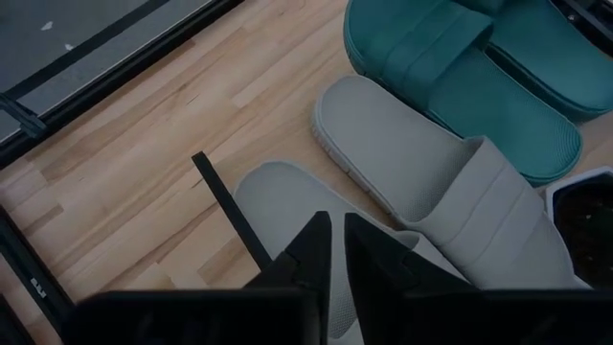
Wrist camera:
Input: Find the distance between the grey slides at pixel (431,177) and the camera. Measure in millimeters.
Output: 274 millimeters
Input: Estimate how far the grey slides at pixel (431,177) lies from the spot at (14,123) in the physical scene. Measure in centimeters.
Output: 53.9 centimeters
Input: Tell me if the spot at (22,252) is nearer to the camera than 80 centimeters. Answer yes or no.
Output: yes
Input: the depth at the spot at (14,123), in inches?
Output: 16.6 inches
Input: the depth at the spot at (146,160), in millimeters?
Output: 443 millimeters
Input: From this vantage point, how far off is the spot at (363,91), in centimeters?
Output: 31.7 centimeters
